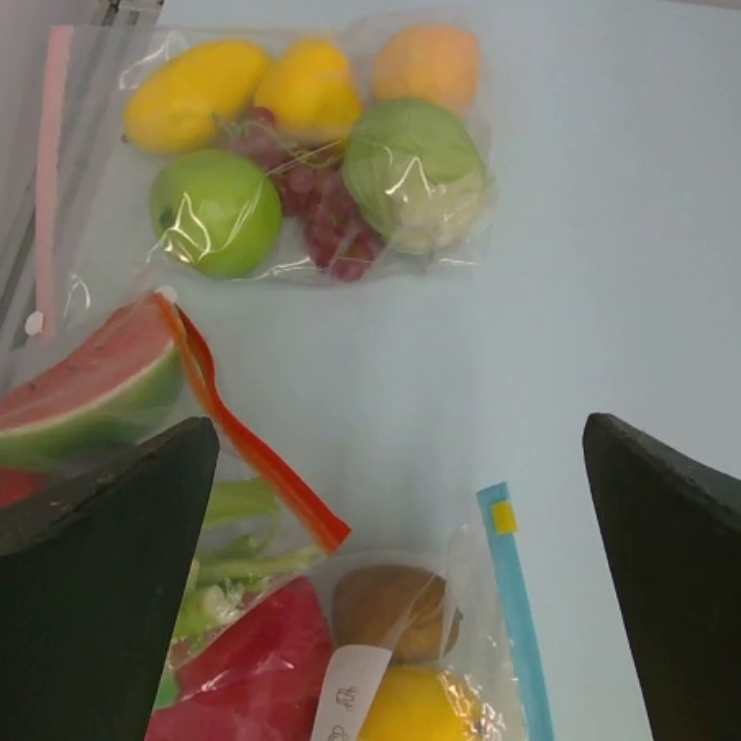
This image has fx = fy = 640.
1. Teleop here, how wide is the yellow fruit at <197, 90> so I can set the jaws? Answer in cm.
5 centimeters.
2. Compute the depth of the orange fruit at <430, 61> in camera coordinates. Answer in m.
0.40 meters.
